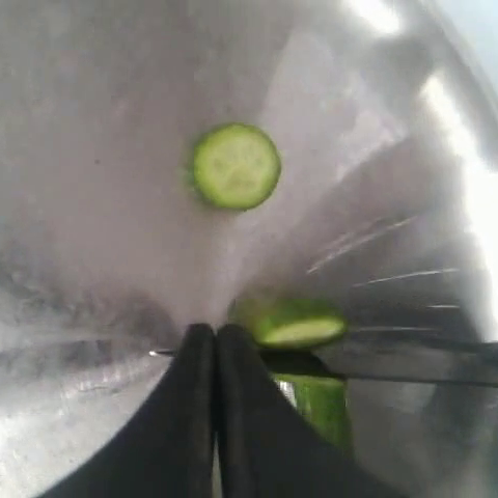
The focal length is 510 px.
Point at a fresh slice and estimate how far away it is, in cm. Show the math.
Position in the image: (237, 166)
Endpoints: (193, 159), (279, 173)
Size in pixels = √((279 - 193)² + (173 - 159)²) = 87 px
Actual size ≈ 2.7 cm
Depth = focal length · actual size / size in pixels = 510 · 2.7 / 87 = 15.8 cm
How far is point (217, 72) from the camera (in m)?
0.15
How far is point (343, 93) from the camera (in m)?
0.17
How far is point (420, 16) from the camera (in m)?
0.17
